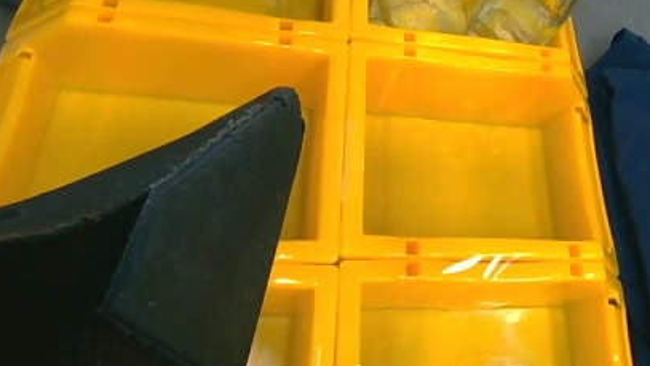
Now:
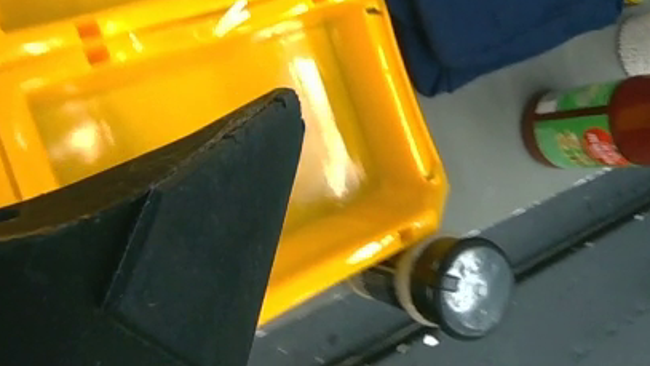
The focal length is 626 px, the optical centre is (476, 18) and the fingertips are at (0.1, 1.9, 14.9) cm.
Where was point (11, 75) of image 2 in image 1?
[358, 266]
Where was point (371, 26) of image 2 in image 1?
[609, 316]
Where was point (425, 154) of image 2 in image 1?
out of view
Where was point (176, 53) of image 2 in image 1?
[461, 285]
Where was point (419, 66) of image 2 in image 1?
out of view
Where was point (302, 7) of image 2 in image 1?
[561, 276]
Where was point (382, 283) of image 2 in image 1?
out of view
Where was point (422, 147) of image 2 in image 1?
out of view
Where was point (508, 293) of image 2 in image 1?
out of view
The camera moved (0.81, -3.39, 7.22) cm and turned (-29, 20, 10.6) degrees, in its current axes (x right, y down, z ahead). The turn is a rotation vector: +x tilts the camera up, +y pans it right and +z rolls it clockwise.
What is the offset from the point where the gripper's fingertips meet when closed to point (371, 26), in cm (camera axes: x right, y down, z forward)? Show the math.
In image 1: (609, 316)
Lens distortion: small
Without the rotation = (609, 316) rotated by (29, -20, -10.6) degrees = (402, -30)
Disparity in y = -30 − 26 = -56 px
Pixels from centre = -30 − 18 = -48 px
Depth = (focal length × move down − pixels from centre × move ahead) ÷ disparity = (626 × (-3.39) − (-48) × 7.22) ÷ (-56) = (-2122.14 − (-346.56)) ÷ (-56) = -1775.58 ÷ (-56) = 31.7 cm
Right of the camera = (x − centre x) × depth ÷ focal length = (371 − 476) × 31.7 ÷ 626 = -5.3 cm
Down from the camera = (y − centre y) × depth ÷ focal length = (26 − 18) × 31.7 ÷ 626 = 0.4 cm
From the fingertips = (right, down, depth) − fingertips = (-5.3, 0.4, 31.7) − (0.1, 1.9, 14.9) = (-5.4, -1.5, 16.8) cm
Between the fingers? no
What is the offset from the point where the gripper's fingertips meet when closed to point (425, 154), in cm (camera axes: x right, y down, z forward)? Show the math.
In image 1: out of view, so can't triangulate
Depth ≈ 33.1 cm
Right of the camera = (x − centre x) × depth ÷ focal length = (425 − 476) × 33.1 ÷ 626 = -2.7 cm
Down from the camera = (y − centre y) × depth ÷ focal length = (154 − 18) × 33.1 ÷ 626 = 7.2 cm
From the fingertips = (right, down, depth) − fingertips = (-2.7, 7.2, 33.1) − (0.1, 1.9, 14.9) = (-2.8, 5.3, 18.2) cm
Between the fingers? no
